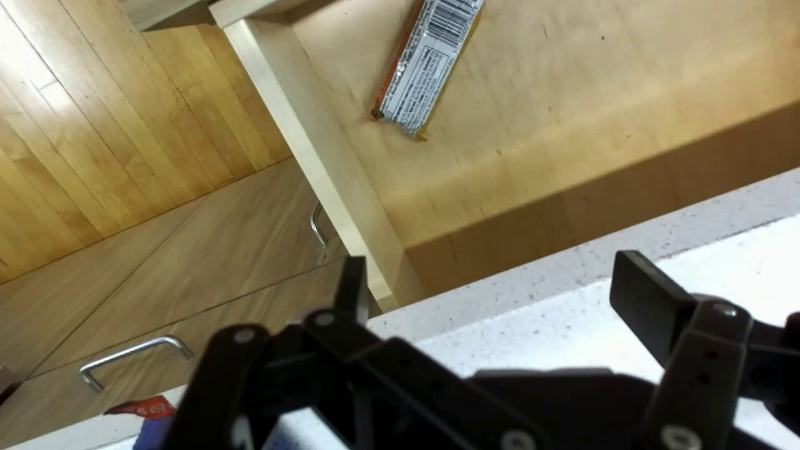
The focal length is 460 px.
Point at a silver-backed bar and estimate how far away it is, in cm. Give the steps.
Location: (430, 67)
Opposite edges: (399, 49), (451, 71)
Apparent size = sqrt((451 - 399)^2 + (71 - 49)^2) = 56 px
Actual size ≈ 3.8 cm
Depth = focal length * actual size / apparent size = 460 * 3.8 / 56 = 31.2 cm
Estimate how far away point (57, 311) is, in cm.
75.5
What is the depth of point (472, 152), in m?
0.36
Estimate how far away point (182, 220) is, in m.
0.97
